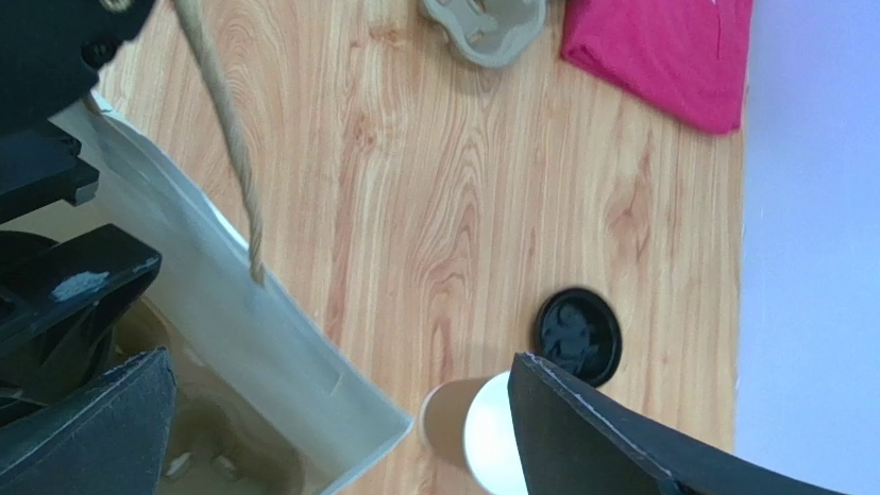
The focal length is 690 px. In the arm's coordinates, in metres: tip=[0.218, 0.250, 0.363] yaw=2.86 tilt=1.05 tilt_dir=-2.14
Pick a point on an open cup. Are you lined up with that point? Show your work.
Open cup: at (478, 432)
Going straight down, the gripper lands at: (124, 367)
Offset right in the image: about 0.217 m
Offset up in the image: about -0.045 m
Image right, in the arm's axes = (cos(yaw), sin(yaw)) = (cos(2.86), sin(2.86)) = (-0.961, 0.278)
Image up, in the arm's axes = (-sin(yaw), cos(yaw)) = (-0.278, -0.961)
Move = offset right * image right + offset up * image up = 0.217 * (-0.961, 0.278) + (-0.045) * (-0.278, -0.961) = (-0.196, 0.104) m
New position = tip + move = (0.218, 0.250) + (-0.196, 0.104) = (0.022, 0.354) m
Distance to move = sqrt((-0.196)^2 + 0.104^2) = 0.222 m
Lined up (within 0.02 m)? 0.222 >= 0.02, so no
